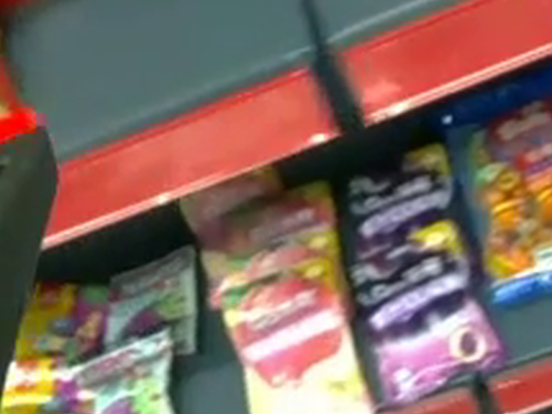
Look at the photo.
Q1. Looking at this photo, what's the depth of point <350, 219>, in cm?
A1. About 85.9 cm.

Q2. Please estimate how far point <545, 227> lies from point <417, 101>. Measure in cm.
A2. 37.5 cm or so.

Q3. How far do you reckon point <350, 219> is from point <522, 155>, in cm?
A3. That's roughly 18.2 cm.

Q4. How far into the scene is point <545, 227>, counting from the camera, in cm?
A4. 74.6 cm or so.

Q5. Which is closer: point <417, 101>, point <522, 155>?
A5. That's point <417, 101>.

